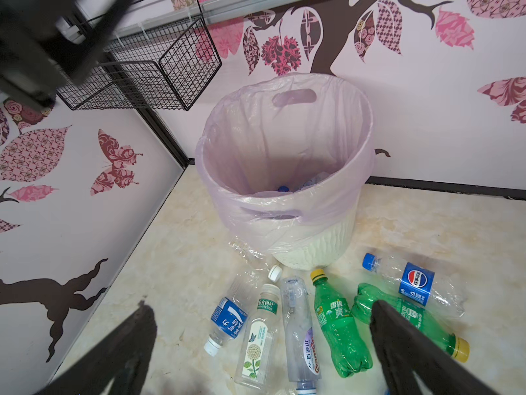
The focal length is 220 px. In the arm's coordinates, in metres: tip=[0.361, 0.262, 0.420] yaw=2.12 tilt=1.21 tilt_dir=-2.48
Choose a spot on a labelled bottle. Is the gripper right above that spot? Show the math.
Labelled bottle: pixel (302, 365)
Where the gripper would land: (328, 377)
Offset right in the image: about -0.035 m
Offset up in the image: about 0.012 m
Image right, in the arm's axes = (cos(yaw), sin(yaw)) = (cos(2.12), sin(2.12)) = (-0.522, 0.853)
Image up, in the arm's axes = (-sin(yaw), cos(yaw)) = (-0.853, -0.522)
Move = offset right * image right + offset up * image up = -0.035 * (-0.522, 0.853) + 0.012 * (-0.853, -0.522) = (0.008, -0.036) m
New position = tip + move = (0.361, 0.262) + (0.008, -0.036) = (0.369, 0.226) m
Length of the move = sqrt(0.008^2 + (-0.036)^2) = 0.037 m
Lined up (within 0.02 m)? 0.037 >= 0.02, so no
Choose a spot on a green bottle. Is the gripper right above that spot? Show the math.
Green bottle: pixel (351, 355)
Where the gripper would land: (328, 377)
Offset right in the image: about 0.043 m
Offset up in the image: about 0.020 m
Image right, in the arm's axes = (cos(yaw), sin(yaw)) = (cos(2.12), sin(2.12)) = (-0.522, 0.853)
Image up, in the arm's axes = (-sin(yaw), cos(yaw)) = (-0.853, -0.522)
Move = offset right * image right + offset up * image up = 0.043 * (-0.522, 0.853) + 0.020 * (-0.853, -0.522) = (-0.040, 0.026) m
New position = tip + move = (0.361, 0.262) + (-0.040, 0.026) = (0.321, 0.288) m
Length of the move = sqrt((-0.040)^2 + 0.026^2) = 0.048 m
Lined up (within 0.02 m)? 0.048 >= 0.02, so no
